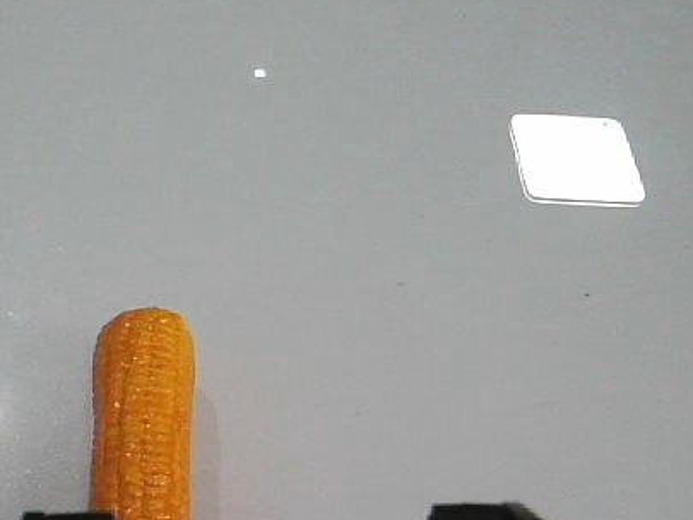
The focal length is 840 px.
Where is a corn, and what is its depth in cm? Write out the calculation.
Location: (144, 361)
Edge pixels: (91, 466), (189, 468)
Apparent size = sqrt((189 - 91)^2 + (468 - 466)^2) = 98 px
Physical size ≈ 3.8 cm
Distance from the camera = focal length * physical size / apparent size = 840 * 3.8 / 98 = 32.6 cm
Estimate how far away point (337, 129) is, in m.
0.508
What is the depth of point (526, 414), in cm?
39.7
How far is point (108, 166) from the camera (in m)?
0.476
